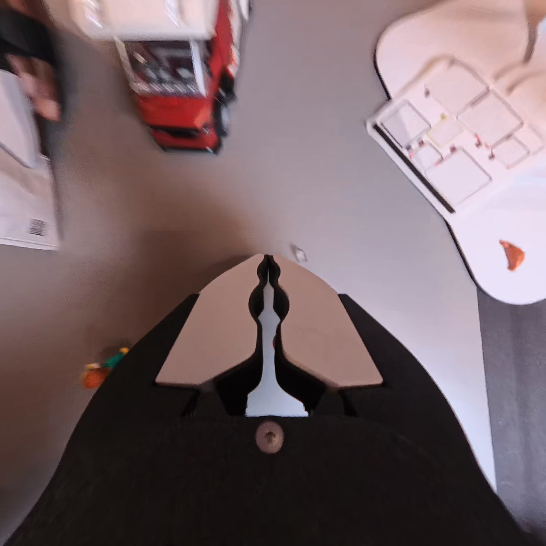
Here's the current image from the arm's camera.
Has the truck at (x=183, y=97) got more than 40 cm of space between it and the camera?
No
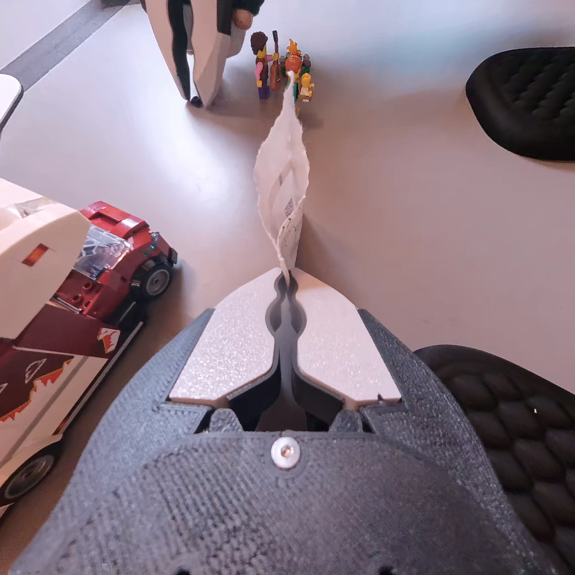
Has the torn white paper bag at (x=283, y=174) got more than 7 cm of space between it and the camera?
Yes
